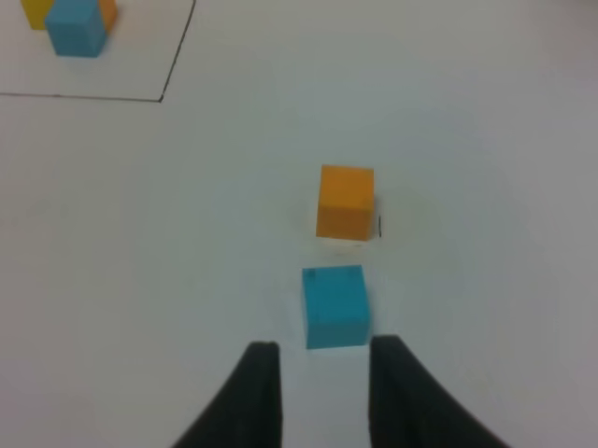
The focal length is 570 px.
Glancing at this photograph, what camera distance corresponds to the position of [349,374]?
14.40 inches

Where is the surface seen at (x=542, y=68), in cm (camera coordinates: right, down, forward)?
(24.1, -15.7, 57.5)

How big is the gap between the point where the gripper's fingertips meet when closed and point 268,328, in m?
0.268

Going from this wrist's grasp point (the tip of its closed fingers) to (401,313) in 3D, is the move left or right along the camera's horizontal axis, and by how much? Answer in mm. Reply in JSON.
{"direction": "right", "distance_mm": 67}

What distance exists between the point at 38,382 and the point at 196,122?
0.825ft

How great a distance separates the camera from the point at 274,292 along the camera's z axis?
401mm

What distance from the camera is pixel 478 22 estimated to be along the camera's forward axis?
2.042 ft

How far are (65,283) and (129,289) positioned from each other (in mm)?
44

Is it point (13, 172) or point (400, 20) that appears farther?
point (400, 20)

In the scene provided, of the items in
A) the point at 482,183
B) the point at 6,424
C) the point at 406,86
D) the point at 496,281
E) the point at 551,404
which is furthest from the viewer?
the point at 406,86

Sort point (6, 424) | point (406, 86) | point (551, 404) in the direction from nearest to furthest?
point (551, 404)
point (6, 424)
point (406, 86)

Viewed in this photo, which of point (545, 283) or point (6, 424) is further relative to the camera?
point (545, 283)

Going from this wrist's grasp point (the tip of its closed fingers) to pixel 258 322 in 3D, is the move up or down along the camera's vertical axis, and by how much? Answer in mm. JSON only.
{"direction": "down", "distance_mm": 36}

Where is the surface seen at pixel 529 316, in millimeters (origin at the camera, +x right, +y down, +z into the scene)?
(158, 64, 398)

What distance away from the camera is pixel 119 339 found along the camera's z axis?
0.375 meters

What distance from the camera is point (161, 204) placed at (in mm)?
447

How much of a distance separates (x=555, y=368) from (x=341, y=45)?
0.532 meters

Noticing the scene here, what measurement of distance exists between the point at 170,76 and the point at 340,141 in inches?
7.07

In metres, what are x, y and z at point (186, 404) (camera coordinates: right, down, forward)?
(-0.070, 0.110, 0.350)

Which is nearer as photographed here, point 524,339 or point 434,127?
point 524,339

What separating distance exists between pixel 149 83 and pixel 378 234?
0.874 feet

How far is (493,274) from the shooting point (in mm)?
418

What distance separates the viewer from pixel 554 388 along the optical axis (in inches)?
3.61

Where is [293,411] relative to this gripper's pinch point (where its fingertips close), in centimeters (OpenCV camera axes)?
(-0.7, 8.4, 22.9)

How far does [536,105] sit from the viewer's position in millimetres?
540

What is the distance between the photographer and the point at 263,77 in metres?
0.550

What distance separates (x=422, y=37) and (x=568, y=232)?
26.8 centimetres
